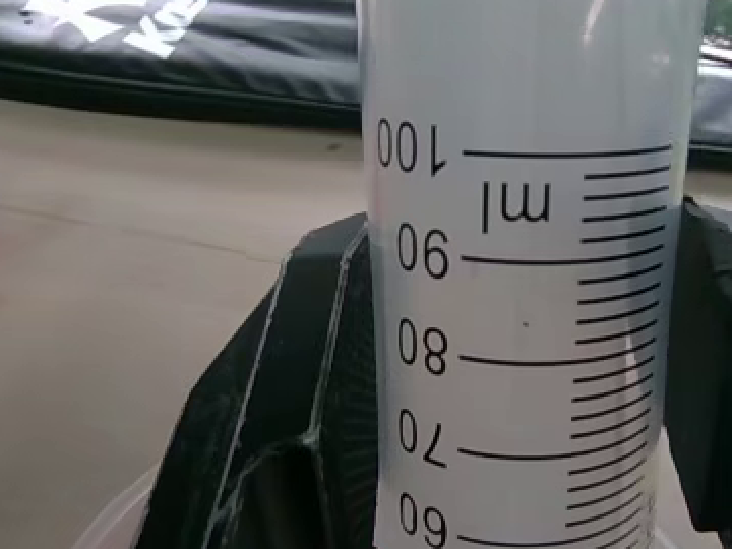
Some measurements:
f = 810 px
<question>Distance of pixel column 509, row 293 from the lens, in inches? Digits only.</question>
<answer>3.1</answer>
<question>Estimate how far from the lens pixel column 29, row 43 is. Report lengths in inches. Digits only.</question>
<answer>15.3</answer>
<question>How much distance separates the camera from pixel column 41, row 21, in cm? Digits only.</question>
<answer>41.3</answer>
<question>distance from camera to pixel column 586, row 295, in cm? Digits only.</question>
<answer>7.9</answer>
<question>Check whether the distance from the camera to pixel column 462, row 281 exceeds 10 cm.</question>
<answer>Nope</answer>
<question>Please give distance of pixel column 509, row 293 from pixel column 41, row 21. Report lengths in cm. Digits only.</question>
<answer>40.1</answer>
